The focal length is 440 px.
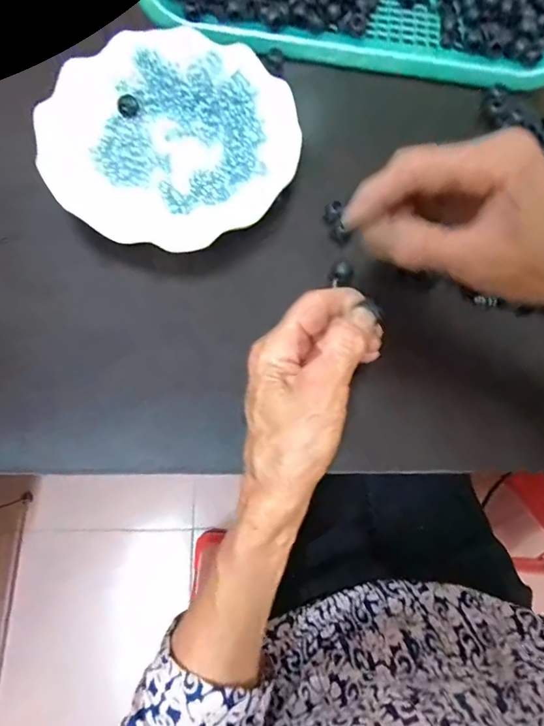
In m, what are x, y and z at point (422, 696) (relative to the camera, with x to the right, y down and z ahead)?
(0.091, 0.201, 0.263)

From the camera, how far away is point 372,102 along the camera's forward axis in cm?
37.7

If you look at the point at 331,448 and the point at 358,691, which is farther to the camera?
the point at 358,691

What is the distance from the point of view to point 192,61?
343mm

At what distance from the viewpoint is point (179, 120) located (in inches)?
13.36

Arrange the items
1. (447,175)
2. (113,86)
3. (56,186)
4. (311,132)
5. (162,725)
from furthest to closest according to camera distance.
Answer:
(311,132) → (113,86) → (56,186) → (162,725) → (447,175)

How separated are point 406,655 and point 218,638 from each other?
158mm

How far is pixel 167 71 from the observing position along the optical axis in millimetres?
341

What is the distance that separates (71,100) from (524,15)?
1.212 feet

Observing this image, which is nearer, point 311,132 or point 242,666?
point 242,666

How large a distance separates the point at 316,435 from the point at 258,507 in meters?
0.051

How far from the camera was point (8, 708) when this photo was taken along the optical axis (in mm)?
1354

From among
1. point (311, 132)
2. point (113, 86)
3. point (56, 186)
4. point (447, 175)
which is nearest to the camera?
point (447, 175)

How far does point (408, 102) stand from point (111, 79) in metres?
0.244

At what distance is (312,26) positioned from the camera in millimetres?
360

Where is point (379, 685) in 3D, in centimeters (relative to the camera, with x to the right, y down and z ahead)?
(6.3, 18.9, 25.7)

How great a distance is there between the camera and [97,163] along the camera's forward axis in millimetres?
320

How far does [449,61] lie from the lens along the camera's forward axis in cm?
36.1

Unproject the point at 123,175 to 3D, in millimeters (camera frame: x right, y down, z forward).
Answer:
(-109, -138, 322)

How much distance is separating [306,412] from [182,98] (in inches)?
10.75

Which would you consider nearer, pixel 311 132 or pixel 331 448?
pixel 331 448

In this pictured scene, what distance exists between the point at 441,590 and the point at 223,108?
16.39 inches

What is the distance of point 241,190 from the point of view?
317 mm
